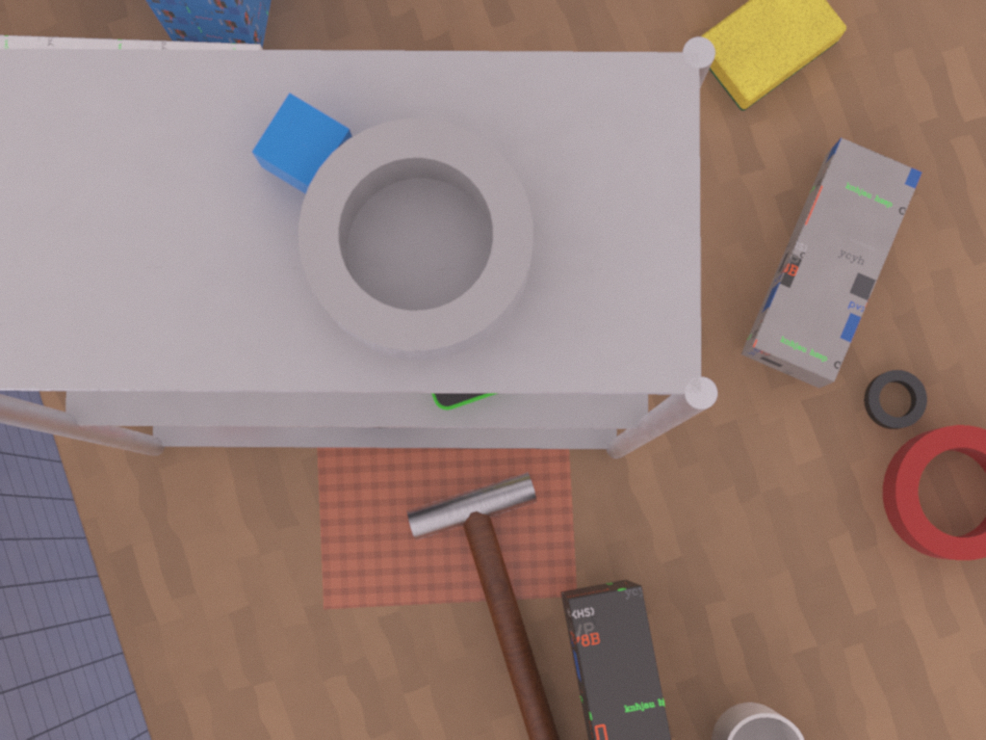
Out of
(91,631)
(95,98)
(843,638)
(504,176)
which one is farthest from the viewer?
(91,631)

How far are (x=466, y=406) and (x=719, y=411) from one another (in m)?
0.373

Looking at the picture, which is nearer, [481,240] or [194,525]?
[481,240]

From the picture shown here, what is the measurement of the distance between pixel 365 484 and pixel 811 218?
445 mm

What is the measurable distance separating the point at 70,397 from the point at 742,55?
657 millimetres

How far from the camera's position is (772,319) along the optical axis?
138.9cm

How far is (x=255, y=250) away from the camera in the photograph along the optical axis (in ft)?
2.812

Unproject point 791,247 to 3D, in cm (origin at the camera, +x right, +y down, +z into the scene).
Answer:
(25.6, -10.5, 141.4)

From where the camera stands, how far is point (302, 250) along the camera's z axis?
80.8cm

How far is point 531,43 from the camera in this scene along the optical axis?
147.8 cm

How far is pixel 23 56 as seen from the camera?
867 mm

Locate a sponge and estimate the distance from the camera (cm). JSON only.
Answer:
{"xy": [769, 44], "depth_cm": 143.8}

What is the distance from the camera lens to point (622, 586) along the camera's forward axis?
132.1 cm

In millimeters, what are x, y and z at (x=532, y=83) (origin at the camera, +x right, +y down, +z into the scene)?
(21, -150, 865)

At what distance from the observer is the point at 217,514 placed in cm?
143.8

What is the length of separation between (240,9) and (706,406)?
674 millimetres

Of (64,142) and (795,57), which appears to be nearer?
(64,142)

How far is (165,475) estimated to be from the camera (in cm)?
144.2
